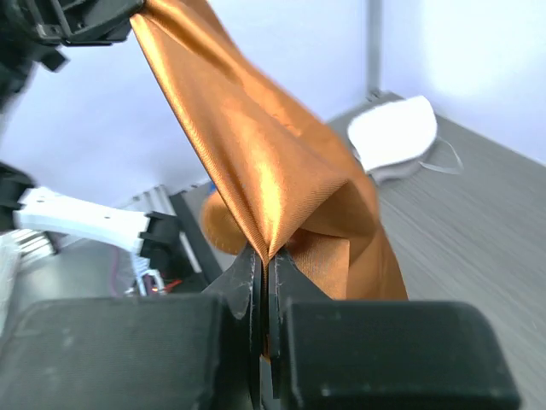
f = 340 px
Along the optical axis, what's the offset from pixel (318, 260) to pixel (481, 166)?
Answer: About 568 millimetres
How much is the distance from pixel (103, 213) to pixel (128, 178)?
Answer: About 327 millimetres
Next, the distance between pixel (481, 166) and pixel (504, 60).
Answer: About 219 millimetres
Work out how far pixel (128, 178) is from the camera's viewpoint.
Answer: About 881 millimetres
When you look at this picture and think about how far things are from the camera, which would you say is nearer, pixel (502, 90) or pixel (103, 213)?
Answer: Pixel (103, 213)
Report the depth value at pixel (485, 30).
Answer: About 688 millimetres
Less than 2000 millimetres between the lens and pixel (504, 60)?
Answer: Yes
How far off is pixel (318, 260) from pixel (485, 30)?
Answer: About 778 millimetres
